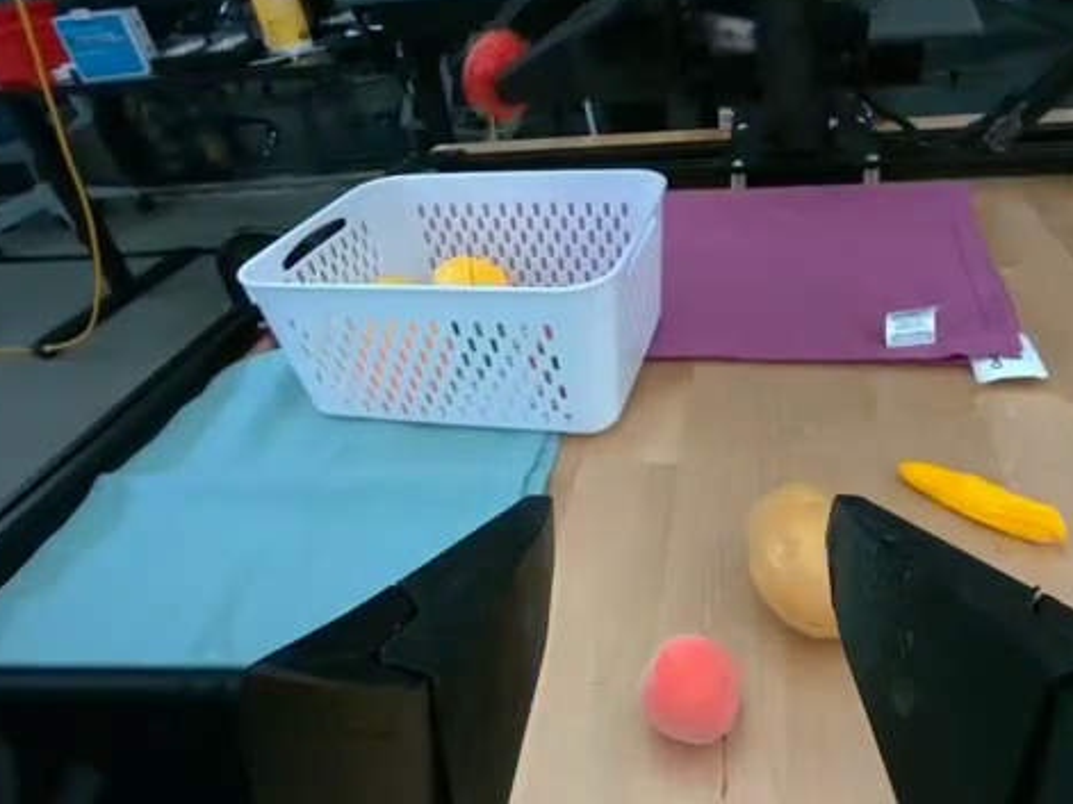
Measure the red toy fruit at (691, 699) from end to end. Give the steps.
Real size ≈ 3.0 cm
Edge pixels: (691, 636), (691, 743)
Size in the image = 743 − 636 = 107 px
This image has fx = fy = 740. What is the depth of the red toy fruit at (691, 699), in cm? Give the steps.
Distance = focal length × real size ÷ size in the image = 740 × 3.0 ÷ 107 = 20.7 cm
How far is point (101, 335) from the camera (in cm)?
228.9
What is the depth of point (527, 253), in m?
0.452
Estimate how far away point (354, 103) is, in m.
3.369
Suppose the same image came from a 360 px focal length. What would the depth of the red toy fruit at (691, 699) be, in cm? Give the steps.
Distance = focal length × real size ÷ size in the image = 360 × 3.0 ÷ 107 = 10.1 cm
